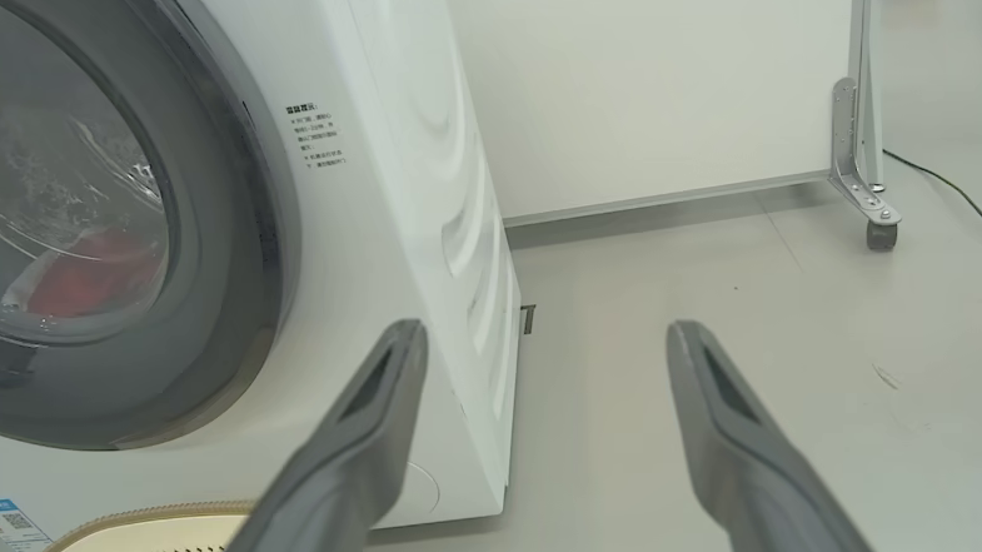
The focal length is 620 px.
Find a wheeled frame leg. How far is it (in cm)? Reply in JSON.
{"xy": [848, 180], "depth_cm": 106.0}
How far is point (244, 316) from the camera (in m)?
0.464
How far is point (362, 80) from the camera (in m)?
0.431
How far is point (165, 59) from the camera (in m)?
0.370
